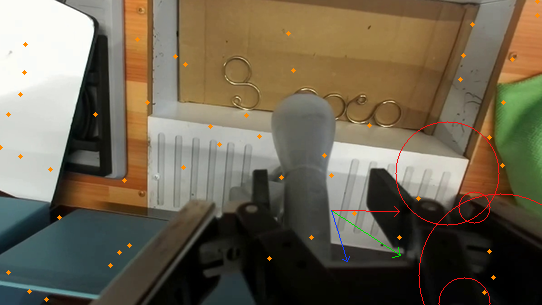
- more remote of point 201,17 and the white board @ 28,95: Point 201,17
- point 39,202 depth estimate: 0.33 m
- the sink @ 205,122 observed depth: 0.35 m
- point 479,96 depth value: 0.33 m
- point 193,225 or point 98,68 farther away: Point 98,68
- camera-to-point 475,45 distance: 0.34 m
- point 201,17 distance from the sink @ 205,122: 0.14 m
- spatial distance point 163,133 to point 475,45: 0.34 m
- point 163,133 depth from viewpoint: 0.35 m
